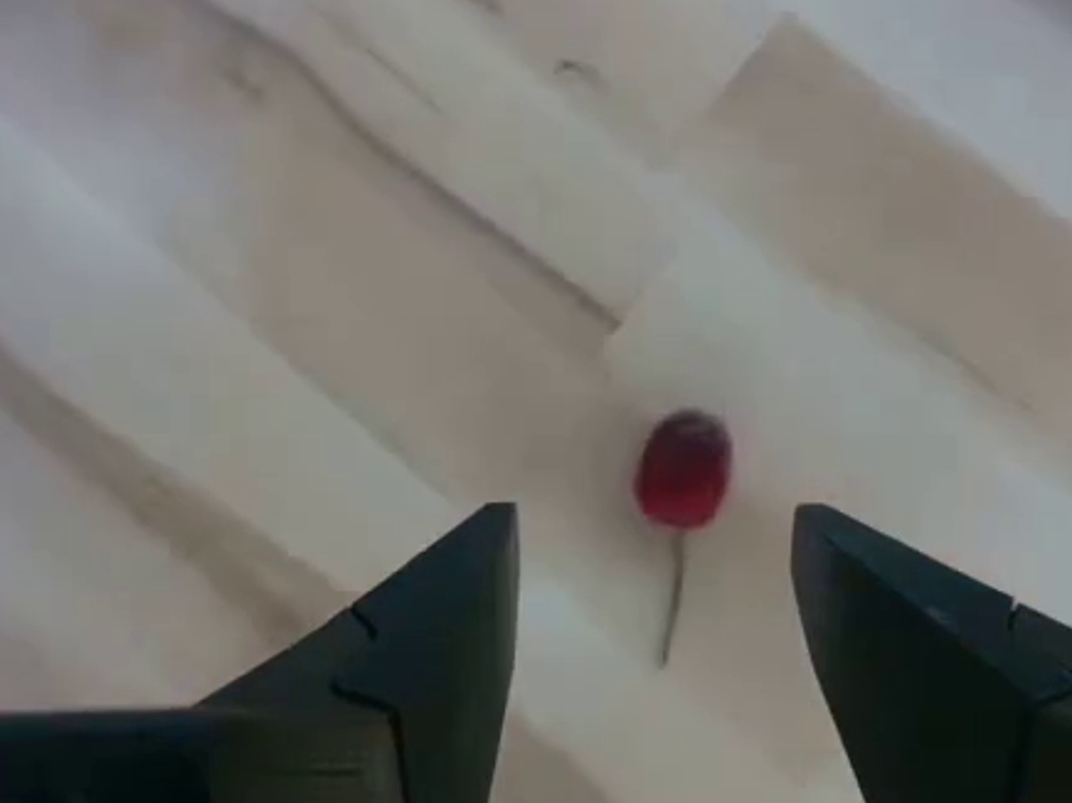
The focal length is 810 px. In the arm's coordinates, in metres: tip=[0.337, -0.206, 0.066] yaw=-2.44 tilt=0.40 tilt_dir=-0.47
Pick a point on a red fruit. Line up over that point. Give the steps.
Red fruit: pixel (683, 474)
Going straight down, the gripper lands at: (698, 496)
Error right in the picture ~ -0.003 m
Error up in the picture ~ 0.005 m
Picture right, in the arm's axes = (cos(yaw), sin(yaw)) = (cos(-2.44), sin(-2.44)) = (-0.764, -0.645)
Picture up, in the arm's axes = (-sin(yaw), cos(yaw)) = (0.645, -0.764)
Move = error right * picture right + error up * picture up = -0.003 * (-0.764, -0.645) + 0.005 * (0.645, -0.764) = (0.006, -0.002) m
Target = tip + move = (0.337, -0.206) + (0.006, -0.002) = (0.343, -0.208) m
Length of the move = sqrt(0.006**2 + (-0.002)**2) = 0.006 m
Lined up to begin with (within 0.02 m)? 0.006 < 0.02, so yes
